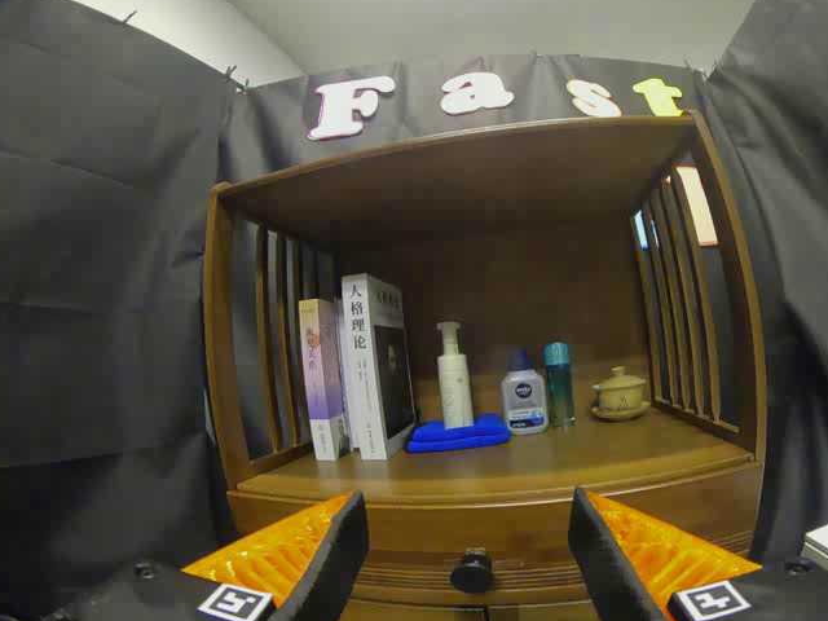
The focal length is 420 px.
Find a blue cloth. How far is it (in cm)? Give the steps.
Location: (432, 437)
Edge pixels: (409, 440), (505, 427)
Span in the image = √((505 - 409)² + (440 - 427)²) = 97 px
Physical span ≈ 12.5 cm
Depth = focal length × physical span / span in the image = 420 × 12.5 / 97 = 54.1 cm
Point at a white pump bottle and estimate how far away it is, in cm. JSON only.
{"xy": [449, 362], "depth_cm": 60.7}
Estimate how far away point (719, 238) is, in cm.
35.9
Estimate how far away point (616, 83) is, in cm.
118.1
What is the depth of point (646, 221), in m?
0.585
